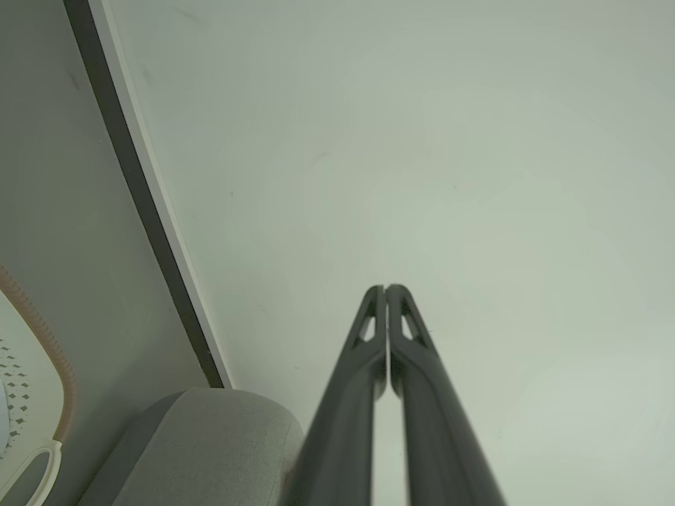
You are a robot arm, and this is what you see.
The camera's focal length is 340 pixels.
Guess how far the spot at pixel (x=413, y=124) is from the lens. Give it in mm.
approximately 572 millimetres
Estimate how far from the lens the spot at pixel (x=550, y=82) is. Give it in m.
approximately 0.507 metres
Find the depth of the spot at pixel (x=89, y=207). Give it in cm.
approximately 62.2 centimetres
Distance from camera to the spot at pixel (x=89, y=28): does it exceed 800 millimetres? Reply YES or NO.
NO
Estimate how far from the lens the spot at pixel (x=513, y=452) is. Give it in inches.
approximately 39.0 inches
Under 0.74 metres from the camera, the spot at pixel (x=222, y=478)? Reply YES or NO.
YES
